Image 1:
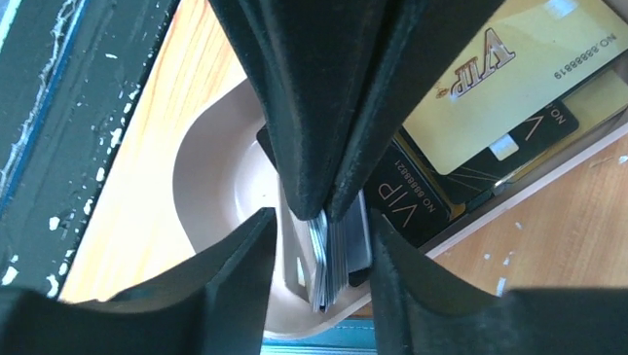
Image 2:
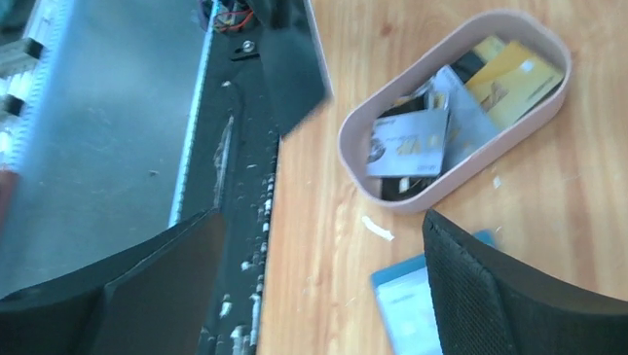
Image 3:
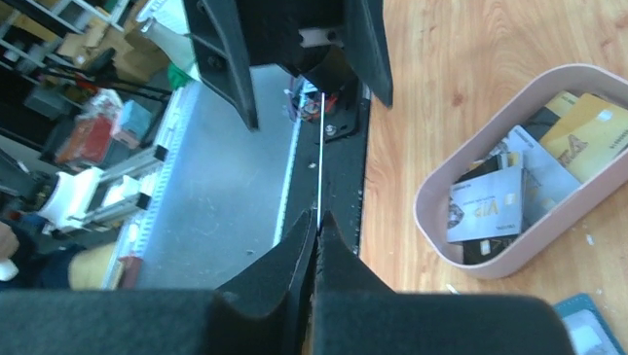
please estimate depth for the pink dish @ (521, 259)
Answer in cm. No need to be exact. 31 cm.
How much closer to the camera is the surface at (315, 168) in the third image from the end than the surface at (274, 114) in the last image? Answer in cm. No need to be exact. 59 cm.
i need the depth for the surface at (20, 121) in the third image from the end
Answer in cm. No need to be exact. 27 cm.
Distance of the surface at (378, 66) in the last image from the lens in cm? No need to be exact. 20 cm.
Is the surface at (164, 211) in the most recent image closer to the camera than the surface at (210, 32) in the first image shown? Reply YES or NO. NO.
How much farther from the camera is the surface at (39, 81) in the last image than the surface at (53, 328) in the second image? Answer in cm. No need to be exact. 446 cm.
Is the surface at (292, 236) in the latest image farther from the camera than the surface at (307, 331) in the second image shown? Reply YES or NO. NO.
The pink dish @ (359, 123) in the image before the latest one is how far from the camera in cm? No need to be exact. 38 cm.
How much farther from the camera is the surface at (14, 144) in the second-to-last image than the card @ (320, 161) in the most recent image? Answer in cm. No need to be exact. 14 cm.
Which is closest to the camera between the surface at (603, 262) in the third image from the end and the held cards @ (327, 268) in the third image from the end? The held cards @ (327, 268) in the third image from the end.
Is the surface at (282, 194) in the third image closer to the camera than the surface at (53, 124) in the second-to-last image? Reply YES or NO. YES.
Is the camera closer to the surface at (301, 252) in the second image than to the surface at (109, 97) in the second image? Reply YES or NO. YES.
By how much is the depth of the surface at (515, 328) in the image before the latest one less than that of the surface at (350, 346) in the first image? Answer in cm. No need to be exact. 11 cm.
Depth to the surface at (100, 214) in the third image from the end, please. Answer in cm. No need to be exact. 24 cm.
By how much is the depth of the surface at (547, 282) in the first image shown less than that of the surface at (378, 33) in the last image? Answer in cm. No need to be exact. 3 cm.
